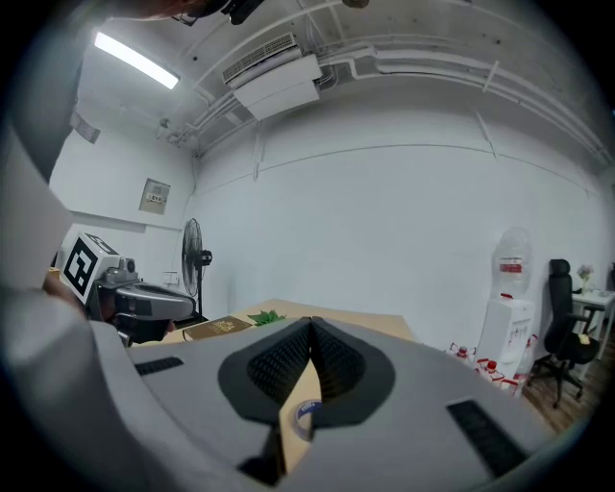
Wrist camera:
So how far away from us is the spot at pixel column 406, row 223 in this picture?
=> 95 cm
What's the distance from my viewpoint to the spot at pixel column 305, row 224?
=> 129 cm
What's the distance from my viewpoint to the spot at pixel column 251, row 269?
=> 149 cm
